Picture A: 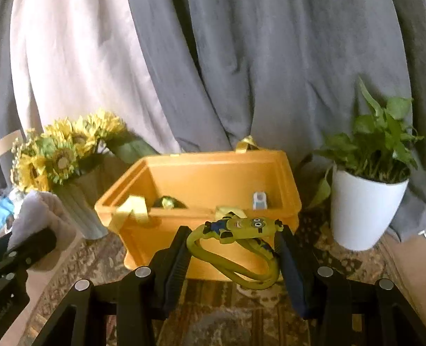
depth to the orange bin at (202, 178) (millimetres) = 432
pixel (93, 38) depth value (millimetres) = 350
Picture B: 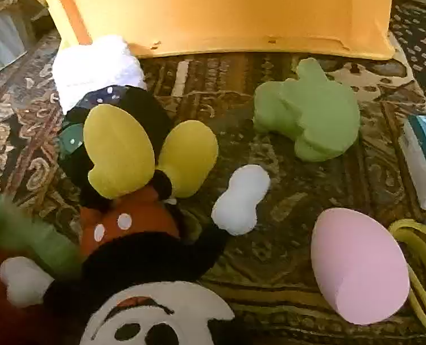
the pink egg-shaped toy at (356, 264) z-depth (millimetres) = 120
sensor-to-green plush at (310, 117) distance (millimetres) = 179
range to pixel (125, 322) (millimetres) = 95
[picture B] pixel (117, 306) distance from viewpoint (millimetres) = 103
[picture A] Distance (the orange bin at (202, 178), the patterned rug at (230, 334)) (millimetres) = 292
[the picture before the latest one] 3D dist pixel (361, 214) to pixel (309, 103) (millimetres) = 261
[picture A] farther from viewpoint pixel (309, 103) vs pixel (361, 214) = pixel (309, 103)
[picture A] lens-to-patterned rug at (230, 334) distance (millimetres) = 230
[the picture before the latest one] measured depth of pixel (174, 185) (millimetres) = 450
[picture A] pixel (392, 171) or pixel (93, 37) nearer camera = pixel (392, 171)
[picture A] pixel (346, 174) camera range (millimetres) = 270
